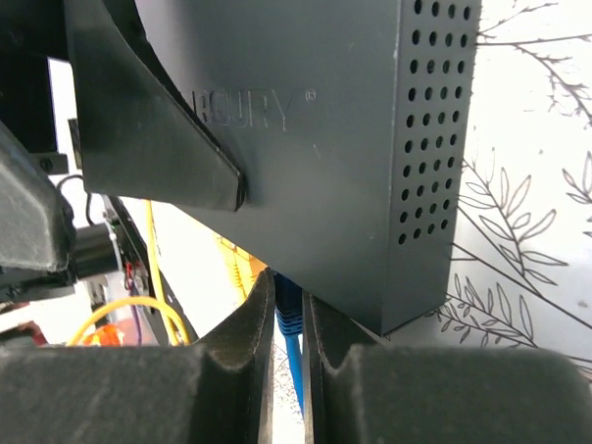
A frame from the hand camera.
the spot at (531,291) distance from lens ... 8.3cm
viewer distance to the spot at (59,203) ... 6.8cm
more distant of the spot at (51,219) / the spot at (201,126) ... The spot at (201,126)
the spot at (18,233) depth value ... 6.7cm
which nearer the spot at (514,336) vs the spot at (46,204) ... The spot at (46,204)
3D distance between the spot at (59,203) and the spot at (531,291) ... 9.6cm
